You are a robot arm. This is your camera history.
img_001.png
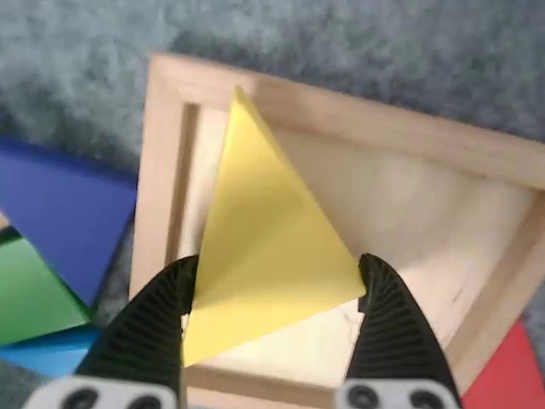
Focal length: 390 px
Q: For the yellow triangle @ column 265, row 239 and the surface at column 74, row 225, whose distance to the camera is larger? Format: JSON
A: {"estimate": "surface at column 74, row 225"}
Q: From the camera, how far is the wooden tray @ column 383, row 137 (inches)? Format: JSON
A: {"estimate_in": 4.2}
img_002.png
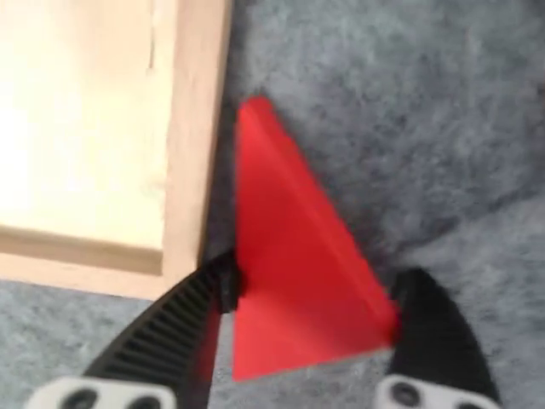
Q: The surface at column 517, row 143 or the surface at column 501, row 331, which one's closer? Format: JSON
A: {"estimate": "surface at column 517, row 143"}
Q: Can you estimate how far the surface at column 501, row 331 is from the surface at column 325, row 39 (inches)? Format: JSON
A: {"estimate_in": 4.1}
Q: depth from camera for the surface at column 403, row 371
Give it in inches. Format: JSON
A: {"estimate_in": 3.1}
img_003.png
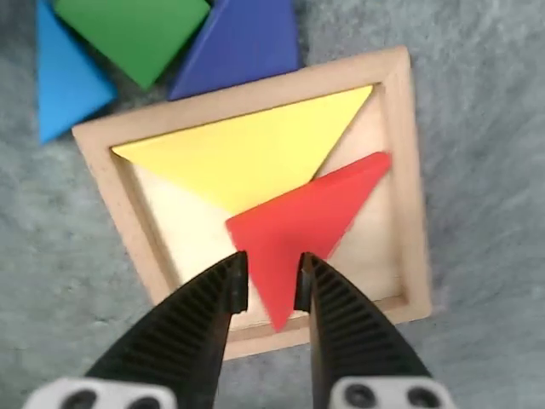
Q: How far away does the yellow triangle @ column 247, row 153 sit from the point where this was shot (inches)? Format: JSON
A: {"estimate_in": 6.1}
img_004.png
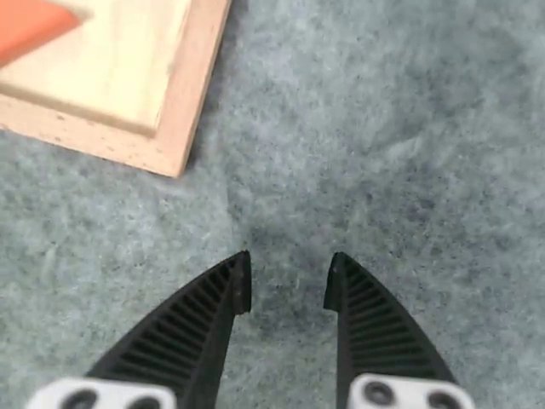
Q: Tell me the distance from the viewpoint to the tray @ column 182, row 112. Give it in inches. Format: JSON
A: {"estimate_in": 4.3}
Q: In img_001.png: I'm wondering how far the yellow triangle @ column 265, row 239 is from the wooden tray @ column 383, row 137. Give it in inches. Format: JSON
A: {"estimate_in": 1.7}
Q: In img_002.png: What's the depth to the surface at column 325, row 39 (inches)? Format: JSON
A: {"estimate_in": 3.5}
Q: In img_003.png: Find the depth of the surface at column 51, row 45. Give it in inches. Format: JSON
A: {"estimate_in": 5.0}
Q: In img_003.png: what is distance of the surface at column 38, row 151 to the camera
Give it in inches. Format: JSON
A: {"estimate_in": 5.8}
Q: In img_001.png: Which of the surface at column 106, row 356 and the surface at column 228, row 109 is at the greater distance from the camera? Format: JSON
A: {"estimate": "surface at column 228, row 109"}
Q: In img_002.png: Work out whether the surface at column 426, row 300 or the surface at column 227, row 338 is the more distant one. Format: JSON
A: {"estimate": "surface at column 227, row 338"}
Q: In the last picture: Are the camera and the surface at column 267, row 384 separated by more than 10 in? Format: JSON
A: {"estimate": false}
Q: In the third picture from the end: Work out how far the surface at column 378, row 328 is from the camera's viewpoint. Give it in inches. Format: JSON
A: {"estimate_in": 3.6}
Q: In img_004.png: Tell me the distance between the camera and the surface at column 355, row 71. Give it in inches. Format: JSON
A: {"estimate_in": 4.9}
